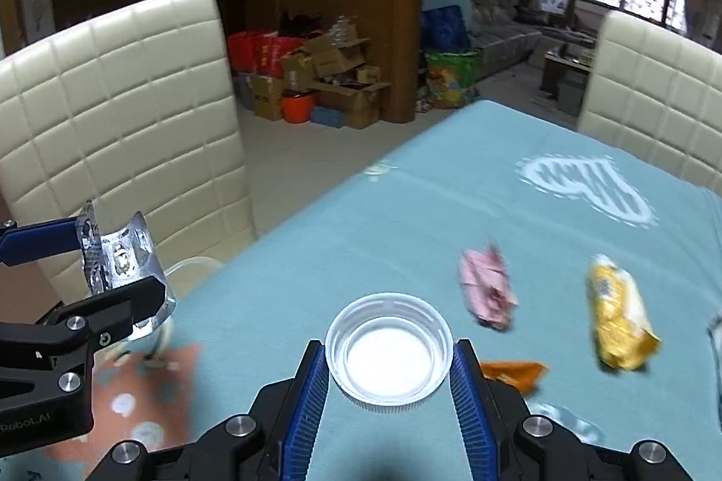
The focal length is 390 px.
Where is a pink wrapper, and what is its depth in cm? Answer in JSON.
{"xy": [486, 289], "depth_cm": 24.6}
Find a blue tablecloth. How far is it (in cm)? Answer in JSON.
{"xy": [453, 184], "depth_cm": 36.4}
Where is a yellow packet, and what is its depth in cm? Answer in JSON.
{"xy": [618, 316], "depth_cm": 22.5}
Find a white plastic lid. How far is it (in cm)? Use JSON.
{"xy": [388, 354], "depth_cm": 12.6}
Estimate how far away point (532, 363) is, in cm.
20.2
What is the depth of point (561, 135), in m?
0.478
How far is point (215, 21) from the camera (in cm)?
45.6
